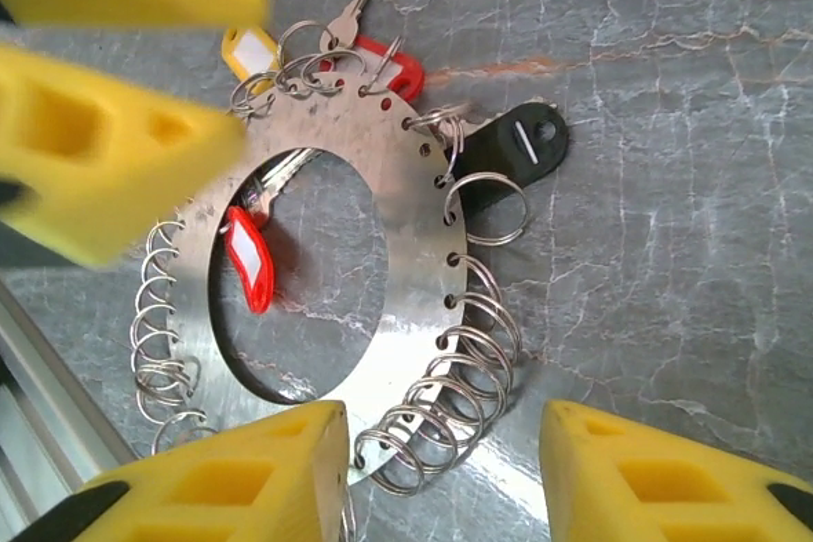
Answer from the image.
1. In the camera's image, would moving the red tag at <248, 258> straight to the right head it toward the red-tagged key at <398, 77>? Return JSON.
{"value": "yes"}
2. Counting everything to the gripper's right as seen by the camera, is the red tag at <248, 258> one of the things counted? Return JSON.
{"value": "no"}
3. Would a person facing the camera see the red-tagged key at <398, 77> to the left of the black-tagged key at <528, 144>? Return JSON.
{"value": "no"}
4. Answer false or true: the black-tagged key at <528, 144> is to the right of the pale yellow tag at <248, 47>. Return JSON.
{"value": "true"}
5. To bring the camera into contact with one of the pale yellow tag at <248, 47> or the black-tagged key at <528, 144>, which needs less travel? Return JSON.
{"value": "the black-tagged key"}
